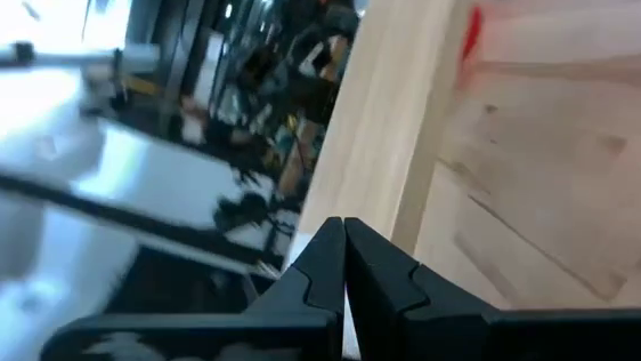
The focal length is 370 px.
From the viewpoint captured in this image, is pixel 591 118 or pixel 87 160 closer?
pixel 591 118

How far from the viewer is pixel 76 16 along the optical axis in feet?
9.86

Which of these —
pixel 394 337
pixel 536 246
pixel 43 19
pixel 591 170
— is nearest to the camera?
pixel 394 337

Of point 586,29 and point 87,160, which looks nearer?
point 586,29

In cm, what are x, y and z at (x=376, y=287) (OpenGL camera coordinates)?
(1.1, -2.2, -7.6)

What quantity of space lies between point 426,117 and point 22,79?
371.0cm

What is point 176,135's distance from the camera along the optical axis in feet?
10.52

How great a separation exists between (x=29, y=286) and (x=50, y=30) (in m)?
2.05

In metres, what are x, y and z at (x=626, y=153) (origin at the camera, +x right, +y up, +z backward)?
(0.180, 0.016, -0.217)

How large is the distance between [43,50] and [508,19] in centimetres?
362.6

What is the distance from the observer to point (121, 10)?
309.5 cm

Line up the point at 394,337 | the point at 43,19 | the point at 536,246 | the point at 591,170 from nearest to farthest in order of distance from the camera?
the point at 394,337 → the point at 591,170 → the point at 536,246 → the point at 43,19

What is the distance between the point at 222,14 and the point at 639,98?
3527mm

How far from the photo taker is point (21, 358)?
270.9 centimetres

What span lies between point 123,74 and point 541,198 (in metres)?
3.55

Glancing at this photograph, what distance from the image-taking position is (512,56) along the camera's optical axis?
13.66 inches

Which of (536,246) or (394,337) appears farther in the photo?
(536,246)

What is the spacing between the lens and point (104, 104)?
10.170ft

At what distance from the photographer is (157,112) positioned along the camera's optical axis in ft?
10.49

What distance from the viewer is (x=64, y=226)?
117.39 inches

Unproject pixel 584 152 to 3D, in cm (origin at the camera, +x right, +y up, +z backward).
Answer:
(17.5, 1.9, -24.5)

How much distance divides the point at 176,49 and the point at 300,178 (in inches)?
83.46

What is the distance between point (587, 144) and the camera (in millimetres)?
244
